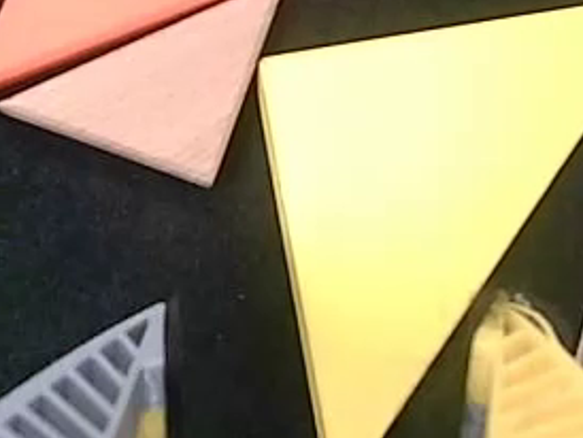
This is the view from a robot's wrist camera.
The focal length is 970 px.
Operator: What is the Euclidean distance between the spot at (x=241, y=241) and the spot at (x=39, y=341) in centimetres? Just the number.
Robot: 3.5
Operator: Camera-to-spot at (x=203, y=241) range in centimetres? Just the number.
Robot: 15.1
Operator: The spot at (x=550, y=351) or the spot at (x=39, y=341): which one is nearer the camera?
Robot: spot at (x=550, y=351)
Operator: What distance separates the spot at (x=20, y=371) from the camera in centimetres? Just the number.
Robot: 14.7
Operator: How far does the spot at (x=20, y=222) lie from the point of view of this shot in centimetres? Just the number.
Robot: 14.7
